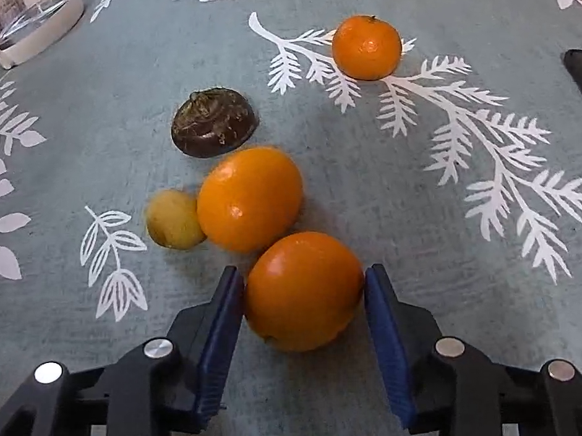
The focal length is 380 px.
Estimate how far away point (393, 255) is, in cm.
14.1
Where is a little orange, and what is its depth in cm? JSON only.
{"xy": [367, 46], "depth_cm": 19.6}
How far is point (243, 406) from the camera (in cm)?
11.3
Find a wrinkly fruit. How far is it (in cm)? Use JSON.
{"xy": [215, 131], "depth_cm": 18.2}
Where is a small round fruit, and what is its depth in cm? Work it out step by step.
Location: (175, 218)
Opposite edges: (165, 190), (180, 250)
Apparent size = √((180 - 165)² + (250 - 190)²) = 62 px
True size ≈ 2.6 cm
Depth = focal length × true size / apparent size = 380 × 2.6 / 62 = 15.9 cm
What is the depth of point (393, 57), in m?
0.200
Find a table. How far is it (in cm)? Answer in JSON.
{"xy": [359, 430], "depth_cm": 10.2}
